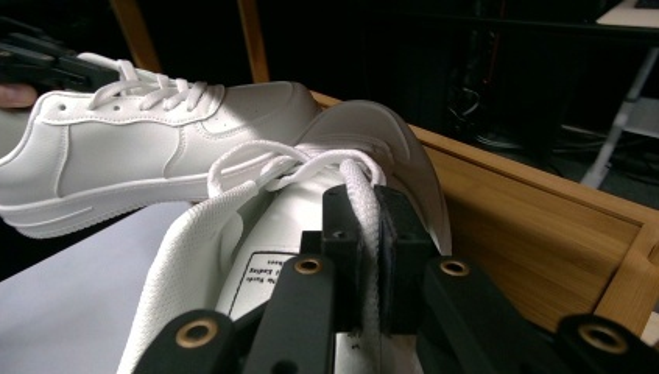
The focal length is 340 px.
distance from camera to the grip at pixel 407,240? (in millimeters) That's 79 millimeters.
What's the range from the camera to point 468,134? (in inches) Estimated at 70.9 inches.
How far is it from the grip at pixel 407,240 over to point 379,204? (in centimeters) Around 2.5 centimeters, point to point.
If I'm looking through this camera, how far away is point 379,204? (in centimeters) Its depth is about 10.3 centimeters.
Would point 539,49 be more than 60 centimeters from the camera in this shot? yep
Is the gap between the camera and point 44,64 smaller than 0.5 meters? yep
